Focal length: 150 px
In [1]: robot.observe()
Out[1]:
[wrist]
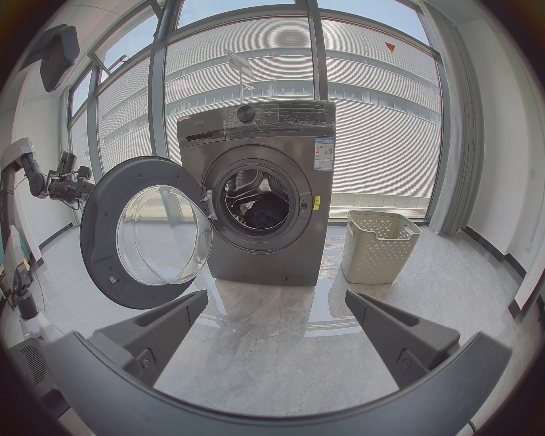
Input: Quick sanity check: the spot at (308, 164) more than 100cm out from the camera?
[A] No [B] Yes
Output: [A] No
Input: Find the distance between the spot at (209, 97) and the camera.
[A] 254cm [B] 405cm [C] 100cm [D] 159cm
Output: [C] 100cm
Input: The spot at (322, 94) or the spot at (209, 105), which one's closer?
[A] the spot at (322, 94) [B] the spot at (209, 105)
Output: [A] the spot at (322, 94)
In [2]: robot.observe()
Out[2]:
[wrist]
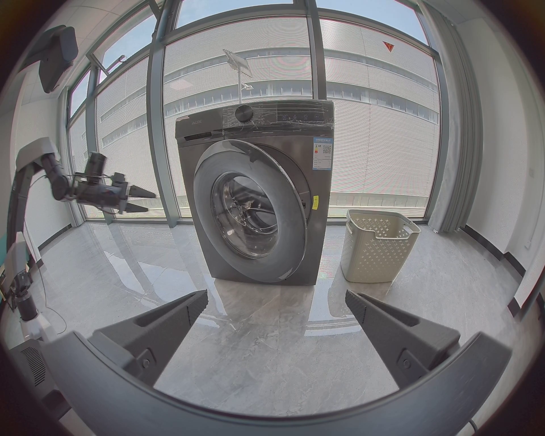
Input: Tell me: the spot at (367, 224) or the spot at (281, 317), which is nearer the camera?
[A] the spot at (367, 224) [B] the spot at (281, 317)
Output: [B] the spot at (281, 317)
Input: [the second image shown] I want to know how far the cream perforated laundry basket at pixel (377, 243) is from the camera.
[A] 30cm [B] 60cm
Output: [B] 60cm
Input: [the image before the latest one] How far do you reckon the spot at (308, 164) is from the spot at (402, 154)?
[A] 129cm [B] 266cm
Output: [A] 129cm
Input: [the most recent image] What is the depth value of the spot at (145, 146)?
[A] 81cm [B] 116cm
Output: [B] 116cm
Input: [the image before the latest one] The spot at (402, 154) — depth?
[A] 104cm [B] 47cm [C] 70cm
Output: [A] 104cm
